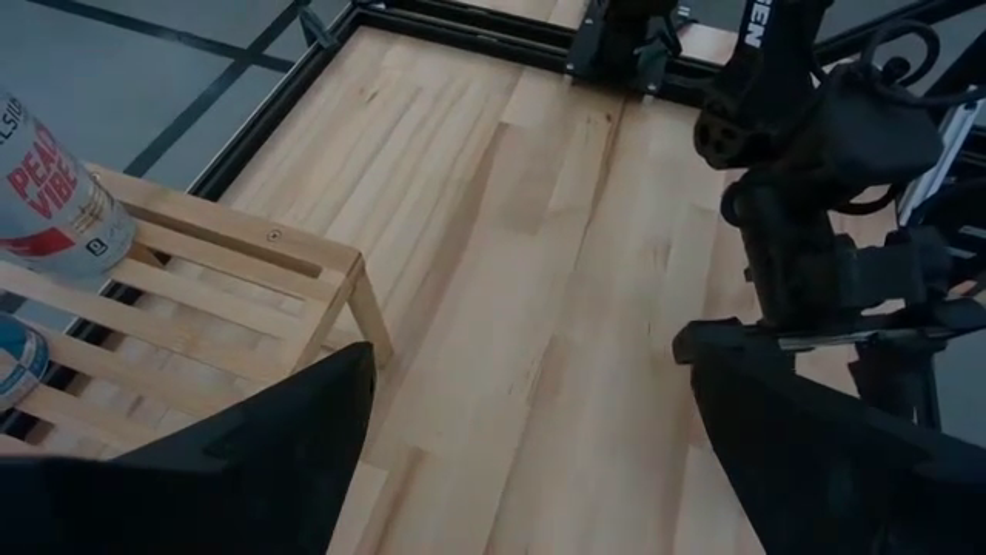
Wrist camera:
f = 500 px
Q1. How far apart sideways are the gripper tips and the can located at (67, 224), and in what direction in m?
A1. left: 0.238 m

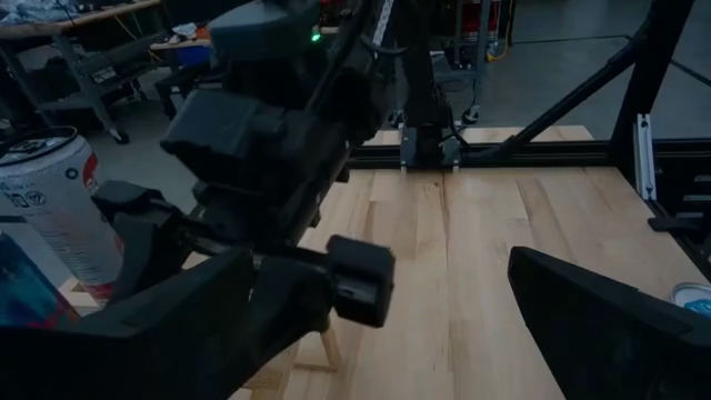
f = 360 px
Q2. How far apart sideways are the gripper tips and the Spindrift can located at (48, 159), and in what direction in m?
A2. left: 0.210 m

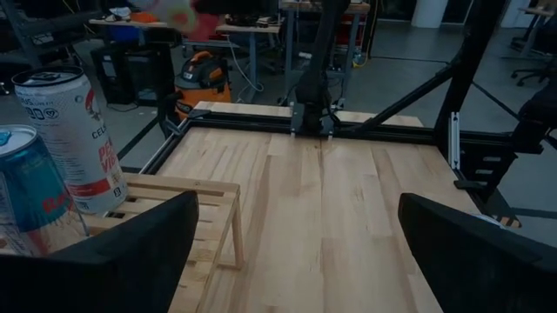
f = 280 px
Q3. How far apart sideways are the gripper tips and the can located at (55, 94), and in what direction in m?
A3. left: 0.210 m

